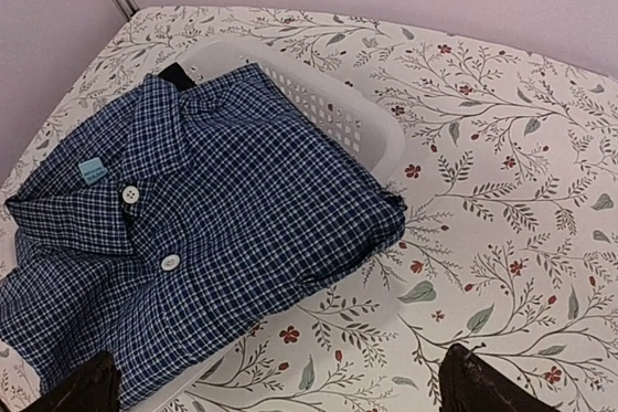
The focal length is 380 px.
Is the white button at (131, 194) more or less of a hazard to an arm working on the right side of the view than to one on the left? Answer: less
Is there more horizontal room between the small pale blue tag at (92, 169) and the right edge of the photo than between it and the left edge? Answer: yes
